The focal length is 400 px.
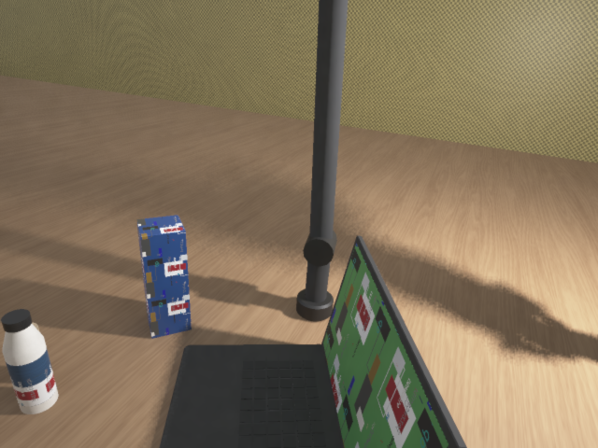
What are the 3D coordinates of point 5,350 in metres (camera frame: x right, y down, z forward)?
(-0.363, 0.157, 0.496)

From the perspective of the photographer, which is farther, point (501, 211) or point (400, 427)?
point (501, 211)

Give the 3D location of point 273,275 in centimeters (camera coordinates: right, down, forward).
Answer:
(-5.7, 11.5, 88.9)

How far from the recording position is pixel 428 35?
7.135ft

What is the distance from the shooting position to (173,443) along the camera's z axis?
19.67 inches

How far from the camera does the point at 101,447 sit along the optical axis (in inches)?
19.75

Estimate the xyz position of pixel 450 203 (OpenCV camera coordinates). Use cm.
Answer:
(52.5, -7.3, 138.7)

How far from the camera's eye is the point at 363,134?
2330 mm

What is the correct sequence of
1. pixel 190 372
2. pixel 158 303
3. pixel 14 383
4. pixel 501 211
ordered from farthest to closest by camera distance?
pixel 501 211 > pixel 158 303 > pixel 190 372 > pixel 14 383

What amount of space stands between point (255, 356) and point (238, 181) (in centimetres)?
89.1

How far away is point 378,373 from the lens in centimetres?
44.0

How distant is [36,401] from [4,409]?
5.4 centimetres

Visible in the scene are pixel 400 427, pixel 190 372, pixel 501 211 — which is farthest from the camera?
pixel 501 211

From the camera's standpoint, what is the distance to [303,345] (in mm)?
675

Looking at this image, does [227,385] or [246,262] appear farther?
[246,262]

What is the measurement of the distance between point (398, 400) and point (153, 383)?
383 mm

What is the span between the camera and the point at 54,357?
2.068 ft

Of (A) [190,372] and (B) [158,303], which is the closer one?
(A) [190,372]

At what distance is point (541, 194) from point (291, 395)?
4.559 ft

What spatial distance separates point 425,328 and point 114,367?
1.780 ft

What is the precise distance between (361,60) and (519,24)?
2.676 ft

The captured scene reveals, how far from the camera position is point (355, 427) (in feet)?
1.56

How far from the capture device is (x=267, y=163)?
1.67 metres
